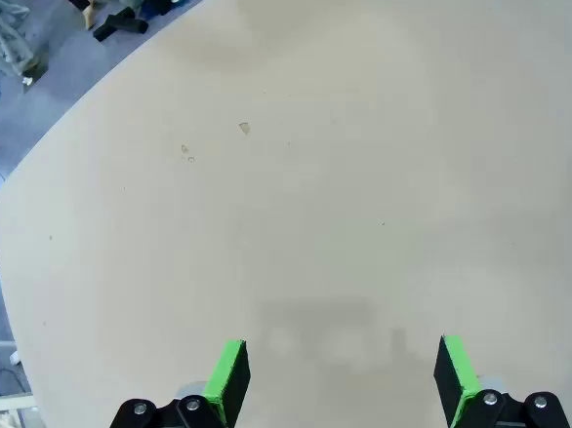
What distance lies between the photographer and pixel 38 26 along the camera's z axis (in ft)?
7.02

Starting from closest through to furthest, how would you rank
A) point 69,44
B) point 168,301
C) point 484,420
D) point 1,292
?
point 484,420 → point 168,301 → point 1,292 → point 69,44

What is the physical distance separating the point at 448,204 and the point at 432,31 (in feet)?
0.52

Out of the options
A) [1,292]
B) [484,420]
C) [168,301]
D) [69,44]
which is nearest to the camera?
[484,420]

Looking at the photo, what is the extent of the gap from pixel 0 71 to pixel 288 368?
11.400 feet

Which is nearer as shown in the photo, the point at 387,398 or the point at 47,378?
the point at 387,398

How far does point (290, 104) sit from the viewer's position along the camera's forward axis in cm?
28.4

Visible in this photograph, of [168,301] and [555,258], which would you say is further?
[168,301]

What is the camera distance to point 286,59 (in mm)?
295

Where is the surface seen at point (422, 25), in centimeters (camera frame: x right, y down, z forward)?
(12.2, -16.9, 26.9)

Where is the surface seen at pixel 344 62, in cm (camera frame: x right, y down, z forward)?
(5.0, -12.9, 28.0)

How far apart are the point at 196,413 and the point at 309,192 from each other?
19.7 centimetres

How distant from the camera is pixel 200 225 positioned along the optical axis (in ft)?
0.93

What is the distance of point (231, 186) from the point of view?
282 mm

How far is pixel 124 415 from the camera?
80 mm

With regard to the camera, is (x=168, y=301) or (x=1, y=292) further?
(x=1, y=292)

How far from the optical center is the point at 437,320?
0.719 feet

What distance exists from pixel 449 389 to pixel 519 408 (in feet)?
0.09

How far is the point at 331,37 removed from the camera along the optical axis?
0.29m

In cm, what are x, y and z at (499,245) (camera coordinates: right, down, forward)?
(15.1, 2.1, 21.8)

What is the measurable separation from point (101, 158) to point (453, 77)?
343 millimetres

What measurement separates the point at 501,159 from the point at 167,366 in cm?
31.1

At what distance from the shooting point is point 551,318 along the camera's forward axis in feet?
0.64
